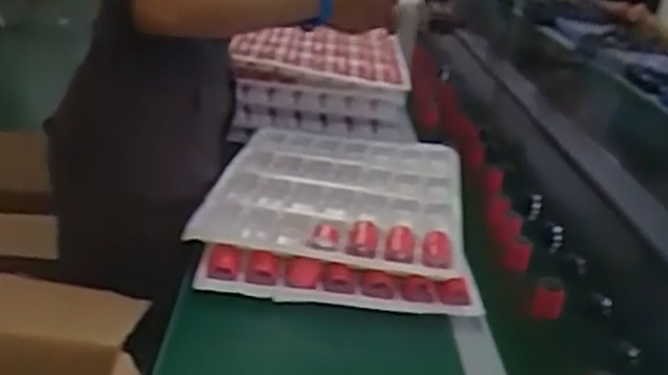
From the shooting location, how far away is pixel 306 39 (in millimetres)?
1398

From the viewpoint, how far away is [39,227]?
1.694 meters

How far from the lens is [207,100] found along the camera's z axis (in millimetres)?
1148

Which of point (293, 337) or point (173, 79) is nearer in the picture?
point (293, 337)

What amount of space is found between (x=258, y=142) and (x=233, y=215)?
0.286m

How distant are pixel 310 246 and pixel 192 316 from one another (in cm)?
15.5

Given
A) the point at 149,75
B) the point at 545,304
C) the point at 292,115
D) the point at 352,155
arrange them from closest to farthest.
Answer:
the point at 545,304
the point at 149,75
the point at 352,155
the point at 292,115

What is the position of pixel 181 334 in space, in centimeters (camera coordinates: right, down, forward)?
(-17.0, 16.4, 91.1)

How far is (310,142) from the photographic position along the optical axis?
4.355ft

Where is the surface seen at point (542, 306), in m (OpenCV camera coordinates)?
(0.244, 0.139, 0.976)

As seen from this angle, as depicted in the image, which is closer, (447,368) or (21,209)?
(447,368)

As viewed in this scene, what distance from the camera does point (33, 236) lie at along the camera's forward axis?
1672 mm

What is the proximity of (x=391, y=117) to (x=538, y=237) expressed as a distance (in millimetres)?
306

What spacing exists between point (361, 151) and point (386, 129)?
0.138 m

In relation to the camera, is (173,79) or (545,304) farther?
(173,79)

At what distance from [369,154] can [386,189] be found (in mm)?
131

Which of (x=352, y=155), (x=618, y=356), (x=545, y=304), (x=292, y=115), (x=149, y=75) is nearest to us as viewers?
(x=618, y=356)

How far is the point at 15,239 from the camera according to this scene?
167.1cm

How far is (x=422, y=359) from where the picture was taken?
34.95 inches

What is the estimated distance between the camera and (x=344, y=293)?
3.000 feet

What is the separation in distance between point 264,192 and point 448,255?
280mm

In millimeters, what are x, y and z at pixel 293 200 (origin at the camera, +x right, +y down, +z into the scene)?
(-54, 17, 1075)

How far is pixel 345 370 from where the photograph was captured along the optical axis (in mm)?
918
